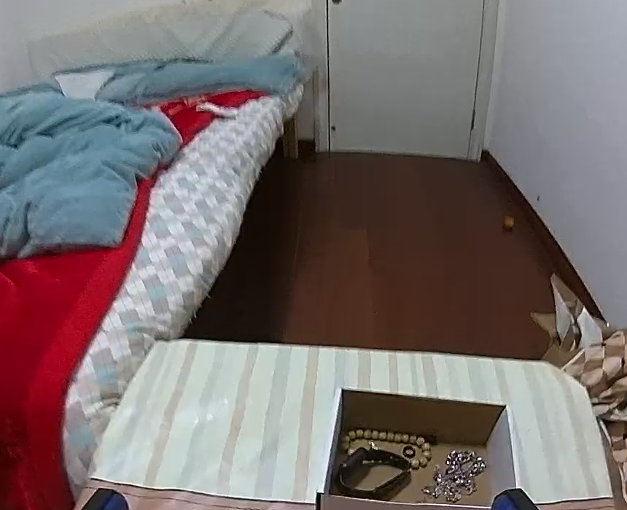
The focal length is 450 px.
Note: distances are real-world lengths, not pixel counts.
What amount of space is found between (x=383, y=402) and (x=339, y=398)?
0.05 meters

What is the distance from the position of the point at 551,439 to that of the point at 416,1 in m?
2.19

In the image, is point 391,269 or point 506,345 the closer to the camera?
point 506,345

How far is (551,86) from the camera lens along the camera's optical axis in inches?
60.73

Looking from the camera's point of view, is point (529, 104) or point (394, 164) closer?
point (529, 104)

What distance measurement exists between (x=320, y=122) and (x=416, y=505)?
2.30 m

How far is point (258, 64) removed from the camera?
1844mm

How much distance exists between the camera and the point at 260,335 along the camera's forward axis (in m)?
1.24

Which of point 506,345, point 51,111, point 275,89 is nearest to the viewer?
point 51,111

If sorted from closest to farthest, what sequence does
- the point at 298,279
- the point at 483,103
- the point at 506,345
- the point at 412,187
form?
the point at 506,345 < the point at 298,279 < the point at 412,187 < the point at 483,103

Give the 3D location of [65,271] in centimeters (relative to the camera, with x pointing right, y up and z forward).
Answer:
(-40.0, -0.7, 64.9)

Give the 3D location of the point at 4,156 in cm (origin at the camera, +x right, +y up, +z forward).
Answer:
(-76.2, 29.8, 91.9)

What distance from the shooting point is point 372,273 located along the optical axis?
149.9cm

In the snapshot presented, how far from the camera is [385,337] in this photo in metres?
1.24

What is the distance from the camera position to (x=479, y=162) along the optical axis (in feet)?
8.02

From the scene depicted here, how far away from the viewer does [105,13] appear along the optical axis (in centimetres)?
201.2

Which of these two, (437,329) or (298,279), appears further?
(298,279)

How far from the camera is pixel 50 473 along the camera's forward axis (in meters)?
0.43

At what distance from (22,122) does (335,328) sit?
41.54 inches

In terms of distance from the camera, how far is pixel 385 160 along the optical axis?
7.826ft

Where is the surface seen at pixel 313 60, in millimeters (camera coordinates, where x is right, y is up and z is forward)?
(4, 987, 2098)

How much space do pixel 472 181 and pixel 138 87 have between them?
167.2cm

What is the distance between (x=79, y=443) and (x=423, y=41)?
2305 millimetres
